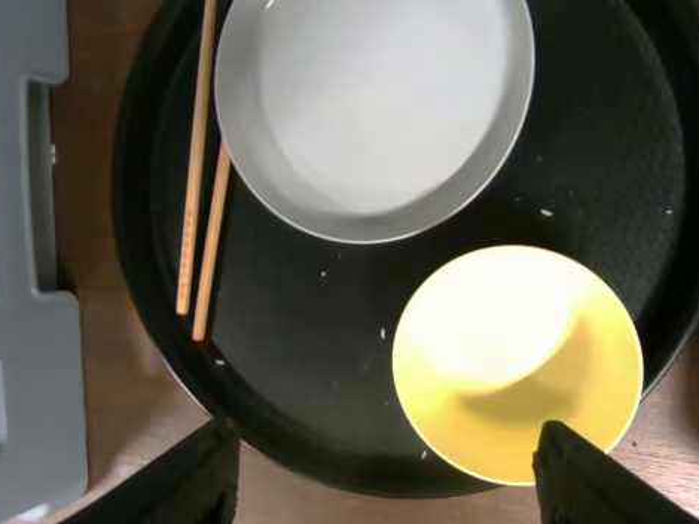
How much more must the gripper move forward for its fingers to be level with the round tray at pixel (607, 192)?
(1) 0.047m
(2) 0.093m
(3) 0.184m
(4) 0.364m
(3) 0.184m
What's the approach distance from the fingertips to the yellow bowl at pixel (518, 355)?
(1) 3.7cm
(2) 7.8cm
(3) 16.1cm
(3) 16.1cm
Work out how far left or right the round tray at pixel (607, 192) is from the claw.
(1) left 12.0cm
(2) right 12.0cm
(2) right 12.0cm
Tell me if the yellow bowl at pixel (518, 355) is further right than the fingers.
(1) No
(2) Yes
(2) Yes
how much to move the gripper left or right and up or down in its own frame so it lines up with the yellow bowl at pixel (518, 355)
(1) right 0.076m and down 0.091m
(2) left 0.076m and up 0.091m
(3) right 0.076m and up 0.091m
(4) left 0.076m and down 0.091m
(1) right 0.076m and down 0.091m
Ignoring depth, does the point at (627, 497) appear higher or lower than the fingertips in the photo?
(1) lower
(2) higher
(1) lower
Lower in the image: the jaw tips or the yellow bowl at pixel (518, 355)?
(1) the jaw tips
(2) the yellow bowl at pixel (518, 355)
(1) the jaw tips
